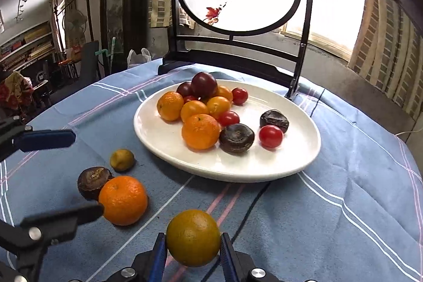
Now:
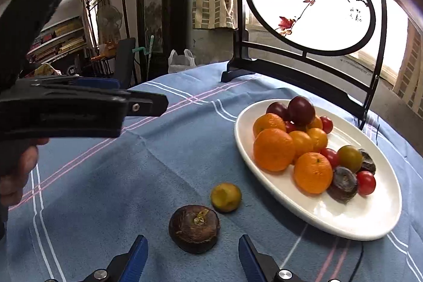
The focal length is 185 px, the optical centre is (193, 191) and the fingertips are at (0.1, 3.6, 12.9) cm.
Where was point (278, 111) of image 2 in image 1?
[184, 89]
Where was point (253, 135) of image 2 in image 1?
[156, 112]
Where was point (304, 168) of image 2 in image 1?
[187, 128]
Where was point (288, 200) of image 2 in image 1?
[167, 156]
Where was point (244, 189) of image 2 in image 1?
[141, 153]
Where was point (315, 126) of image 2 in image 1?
[217, 95]
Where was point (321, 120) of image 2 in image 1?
[232, 91]
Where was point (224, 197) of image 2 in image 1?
[116, 158]
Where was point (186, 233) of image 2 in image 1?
[84, 184]
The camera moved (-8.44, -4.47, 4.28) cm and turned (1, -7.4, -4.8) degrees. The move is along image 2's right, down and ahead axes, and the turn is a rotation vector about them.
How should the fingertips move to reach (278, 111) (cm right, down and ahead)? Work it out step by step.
Match in image 1: (184, 89)
Lens distortion: too large to triangulate
Estimated depth: about 22.1 cm
Right of the camera: about 11.8 cm
Down from the camera: about -11.1 cm
Offset = (right, down, depth) - fingertips = (11.8, -11.1, 22.1) - (0.1, 3.6, 12.9) = (11.7, -14.7, 9.2) cm
Is that point where the fingertips would close? no
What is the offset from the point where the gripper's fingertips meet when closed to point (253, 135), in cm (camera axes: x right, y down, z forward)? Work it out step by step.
Match in image 1: (156, 112)
Lens distortion: too large to triangulate
Estimated depth: about 22.4 cm
Right of the camera: about 7.7 cm
Down from the camera: about -7.3 cm
Offset = (right, down, depth) - fingertips = (7.7, -7.3, 22.4) - (0.1, 3.6, 12.9) = (7.6, -10.9, 9.5) cm
Is that point where the fingertips would close? no
